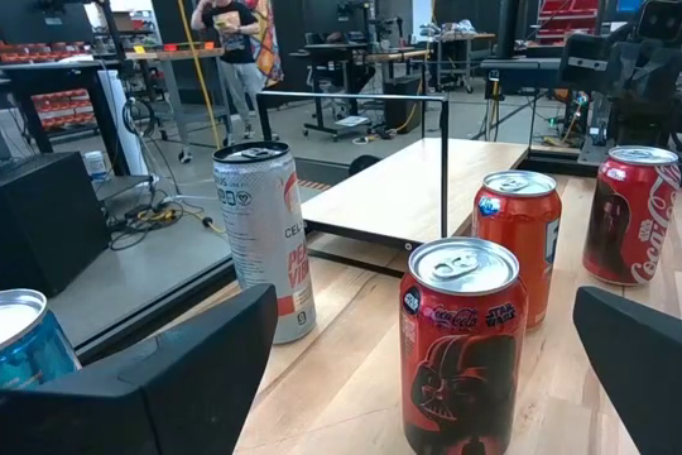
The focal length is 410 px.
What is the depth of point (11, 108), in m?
2.522
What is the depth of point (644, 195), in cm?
34.4
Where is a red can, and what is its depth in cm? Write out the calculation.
Pixel: (640, 175)
Edge pixels: (612, 283), (646, 146)
Size in the image = √((646 − 612)² + (283 − 146)²) = 141 px
Physical size ≈ 12.7 cm
Depth = focal length × physical size / size in the image = 410 × 12.7 / 141 = 36.9 cm
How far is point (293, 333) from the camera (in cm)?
33.4
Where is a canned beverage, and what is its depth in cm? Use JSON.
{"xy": [464, 292], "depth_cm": 18.2}
